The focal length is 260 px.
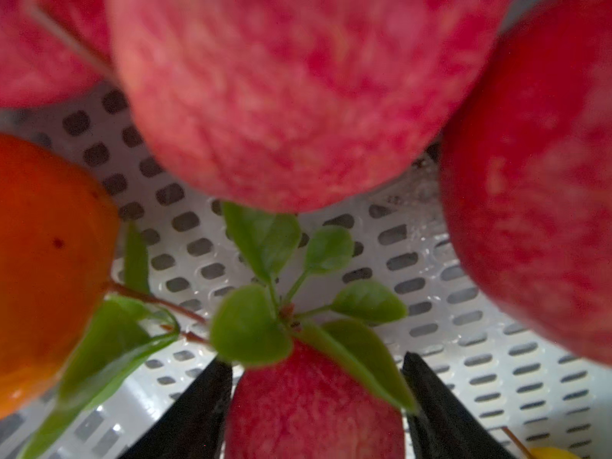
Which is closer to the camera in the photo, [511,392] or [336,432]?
[336,432]

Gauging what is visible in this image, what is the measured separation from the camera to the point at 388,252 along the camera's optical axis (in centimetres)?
8.5

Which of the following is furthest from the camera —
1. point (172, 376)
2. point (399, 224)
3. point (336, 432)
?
point (172, 376)

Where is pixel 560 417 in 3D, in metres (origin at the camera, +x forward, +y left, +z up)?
(0.103, -0.104, -0.071)

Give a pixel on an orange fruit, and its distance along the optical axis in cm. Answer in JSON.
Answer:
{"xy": [17, 258], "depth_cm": 4.8}

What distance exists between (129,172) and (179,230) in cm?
2.2

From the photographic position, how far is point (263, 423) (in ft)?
0.206

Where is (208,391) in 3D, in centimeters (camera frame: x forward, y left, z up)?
(7.7, 2.8, -4.4)

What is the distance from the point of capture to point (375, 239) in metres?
0.083

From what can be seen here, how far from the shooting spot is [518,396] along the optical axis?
0.331ft

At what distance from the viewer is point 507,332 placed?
9.1 cm

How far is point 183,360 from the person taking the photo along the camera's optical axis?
11.2 cm

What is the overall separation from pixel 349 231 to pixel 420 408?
0.054 m

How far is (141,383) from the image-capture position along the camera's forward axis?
119 mm

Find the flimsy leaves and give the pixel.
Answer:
(252, 330)

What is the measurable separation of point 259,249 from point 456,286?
2.65 inches

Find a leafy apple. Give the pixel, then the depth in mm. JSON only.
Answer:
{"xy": [315, 409], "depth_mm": 61}

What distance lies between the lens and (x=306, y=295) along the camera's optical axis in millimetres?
92

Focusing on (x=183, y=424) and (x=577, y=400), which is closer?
(x=183, y=424)

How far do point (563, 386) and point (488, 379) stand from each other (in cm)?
2.8
